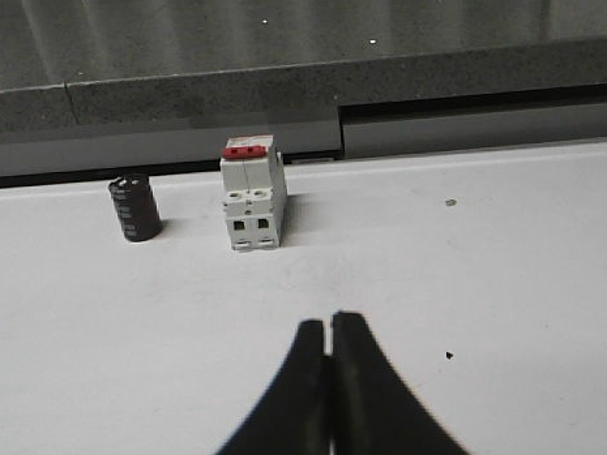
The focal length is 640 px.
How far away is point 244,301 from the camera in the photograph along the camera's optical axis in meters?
0.424

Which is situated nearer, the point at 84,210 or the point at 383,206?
the point at 383,206

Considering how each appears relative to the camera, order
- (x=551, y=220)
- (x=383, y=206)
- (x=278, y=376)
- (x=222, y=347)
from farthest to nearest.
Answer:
(x=383, y=206) > (x=551, y=220) > (x=222, y=347) > (x=278, y=376)

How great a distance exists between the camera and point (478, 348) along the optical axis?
1.183 ft

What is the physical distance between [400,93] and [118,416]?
323 mm

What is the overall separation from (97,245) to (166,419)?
20.1 centimetres

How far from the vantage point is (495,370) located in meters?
0.345

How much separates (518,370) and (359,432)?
29.0 centimetres

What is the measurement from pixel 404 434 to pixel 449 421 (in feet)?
0.858

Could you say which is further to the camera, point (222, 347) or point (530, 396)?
point (222, 347)

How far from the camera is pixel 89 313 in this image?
0.435 meters

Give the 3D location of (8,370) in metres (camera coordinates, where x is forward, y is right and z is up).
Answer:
(0.397, -0.175, -0.085)

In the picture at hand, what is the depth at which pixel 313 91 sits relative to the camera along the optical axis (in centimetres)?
52.7

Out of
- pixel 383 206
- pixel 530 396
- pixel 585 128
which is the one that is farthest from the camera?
pixel 585 128

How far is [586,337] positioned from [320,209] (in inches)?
8.80

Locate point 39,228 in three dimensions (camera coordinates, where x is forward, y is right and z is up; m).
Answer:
(0.540, -0.216, -0.001)

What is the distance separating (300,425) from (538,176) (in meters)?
0.476

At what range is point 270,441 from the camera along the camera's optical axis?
3.01 inches

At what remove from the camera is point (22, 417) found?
0.363 meters

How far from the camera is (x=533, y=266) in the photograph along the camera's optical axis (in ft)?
1.367

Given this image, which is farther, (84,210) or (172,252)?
(84,210)

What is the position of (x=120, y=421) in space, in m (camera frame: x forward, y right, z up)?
(0.351, -0.096, -0.102)

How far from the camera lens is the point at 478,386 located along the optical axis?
0.338 metres
